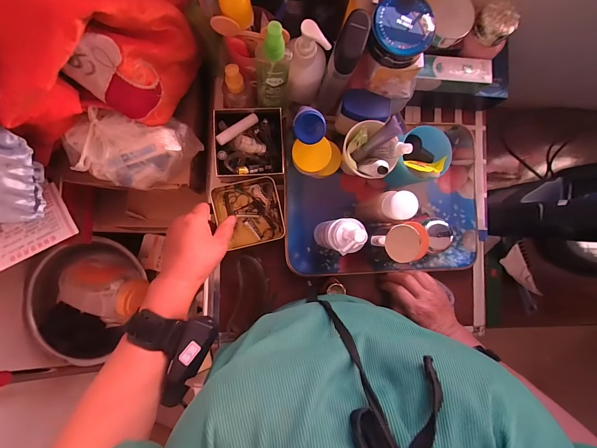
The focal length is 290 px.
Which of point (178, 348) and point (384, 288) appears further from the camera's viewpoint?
point (384, 288)

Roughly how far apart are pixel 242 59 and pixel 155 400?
41.0 cm

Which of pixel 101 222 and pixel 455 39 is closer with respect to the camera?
pixel 455 39

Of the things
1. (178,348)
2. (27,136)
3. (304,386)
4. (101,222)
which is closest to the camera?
(304,386)

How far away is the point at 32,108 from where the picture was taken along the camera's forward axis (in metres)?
0.295

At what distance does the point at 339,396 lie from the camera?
0.649ft

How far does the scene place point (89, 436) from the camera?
0.281 meters

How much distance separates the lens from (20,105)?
0.284 meters

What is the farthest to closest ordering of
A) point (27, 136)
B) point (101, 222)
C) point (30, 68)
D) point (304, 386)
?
point (101, 222)
point (27, 136)
point (30, 68)
point (304, 386)

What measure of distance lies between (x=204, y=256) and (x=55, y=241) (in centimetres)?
25.6

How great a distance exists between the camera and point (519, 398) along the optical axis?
0.633 feet

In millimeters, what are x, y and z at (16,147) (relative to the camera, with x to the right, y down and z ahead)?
(-313, -85, 328)

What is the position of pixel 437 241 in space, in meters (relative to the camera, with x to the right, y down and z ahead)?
(0.226, 0.029, 0.475)

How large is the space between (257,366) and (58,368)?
774mm

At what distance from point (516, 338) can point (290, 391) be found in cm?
116.5

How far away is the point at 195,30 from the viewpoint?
0.378 meters

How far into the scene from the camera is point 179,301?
13.46 inches

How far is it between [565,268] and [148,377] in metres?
1.068

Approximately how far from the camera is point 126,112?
1.173 ft

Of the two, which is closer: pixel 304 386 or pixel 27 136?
pixel 304 386

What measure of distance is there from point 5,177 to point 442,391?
0.466 metres

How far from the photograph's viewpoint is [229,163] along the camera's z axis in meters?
0.446

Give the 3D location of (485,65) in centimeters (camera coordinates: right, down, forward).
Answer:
(27.6, -23.4, 42.7)
